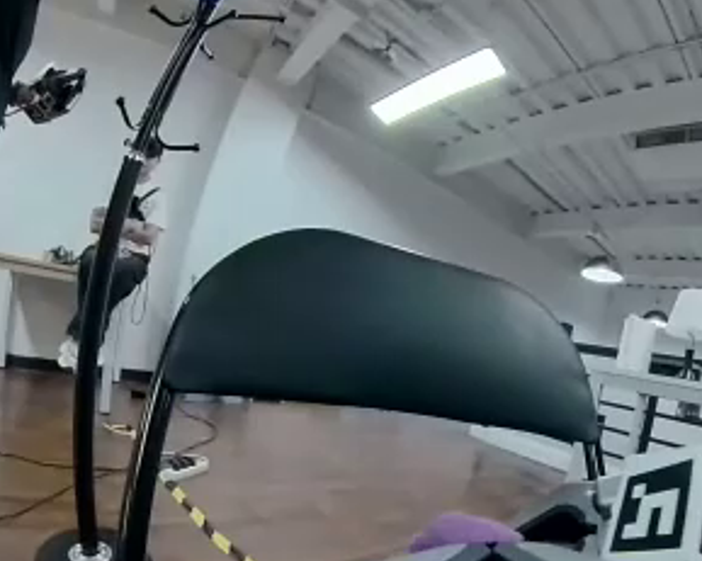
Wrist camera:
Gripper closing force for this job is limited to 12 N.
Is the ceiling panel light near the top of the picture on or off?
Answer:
On
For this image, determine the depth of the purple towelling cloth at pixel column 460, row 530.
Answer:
22.1 centimetres
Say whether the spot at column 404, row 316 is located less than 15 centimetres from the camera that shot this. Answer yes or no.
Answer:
no
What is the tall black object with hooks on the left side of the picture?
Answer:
A coat stand
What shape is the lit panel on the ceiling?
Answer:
A long rectangle
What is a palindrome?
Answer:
A palindrome is a word or phrase that reads the same forwards and backwards.
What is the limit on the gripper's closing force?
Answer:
The gripper's closing force is limited to 12 N.
